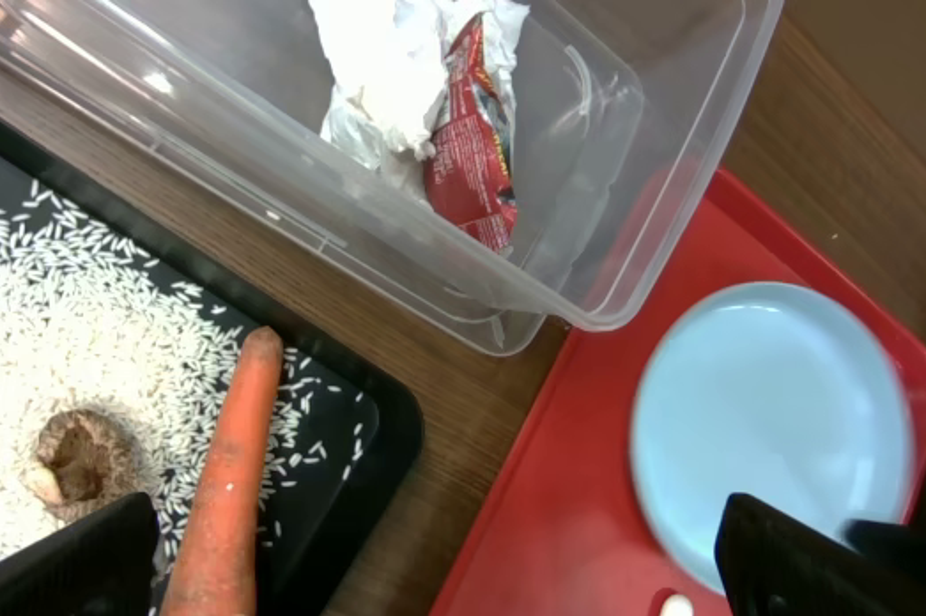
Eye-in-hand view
[request] Would you say the red wrapper at pixel x=468, y=179 is less than 10cm from the gripper's fingertips?
[reply] no
[request] How far does the TCP still need to travel forward to reach the level of the red serving tray at pixel x=562, y=572?
[reply] 15.3cm
[request] Tell me whether the red serving tray at pixel x=562, y=572 sits left of the fingers.
[reply] no
[request] Figure out if the end effector must move up or down in its own image frame to point at the red serving tray at pixel x=562, y=572.
[reply] down
